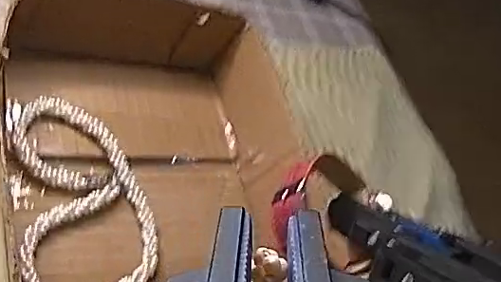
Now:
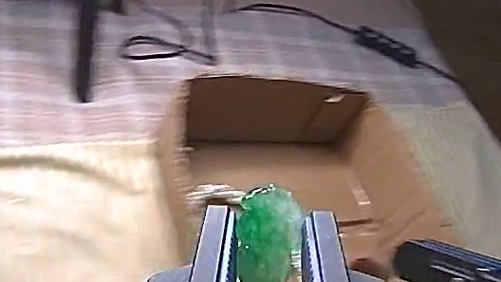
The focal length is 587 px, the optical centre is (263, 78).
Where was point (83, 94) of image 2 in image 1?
out of view
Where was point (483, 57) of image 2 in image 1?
[421, 17]
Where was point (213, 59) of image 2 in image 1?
out of view
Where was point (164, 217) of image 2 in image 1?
out of view
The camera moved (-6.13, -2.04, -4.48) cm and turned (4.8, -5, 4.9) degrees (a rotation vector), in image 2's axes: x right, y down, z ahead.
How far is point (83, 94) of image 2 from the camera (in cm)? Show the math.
Match in image 1: out of view, so can't triangulate
Depth: about 42.4 cm
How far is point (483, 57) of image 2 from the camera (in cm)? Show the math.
Match in image 1: (421, 17)
Lens distortion: too large to triangulate
Depth: about 150.7 cm
